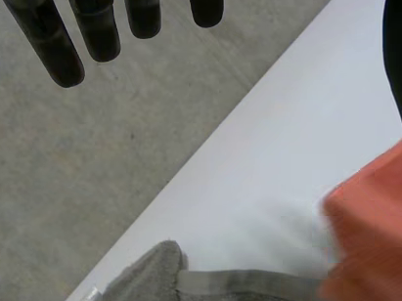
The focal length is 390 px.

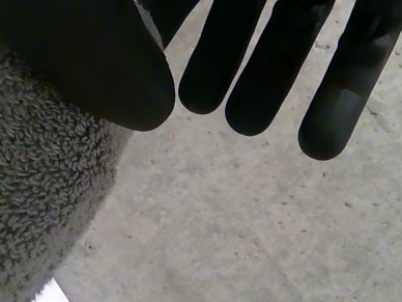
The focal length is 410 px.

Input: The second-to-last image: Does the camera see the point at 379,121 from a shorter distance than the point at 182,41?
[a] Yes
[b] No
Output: a
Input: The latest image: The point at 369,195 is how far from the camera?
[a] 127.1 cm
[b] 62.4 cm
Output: b
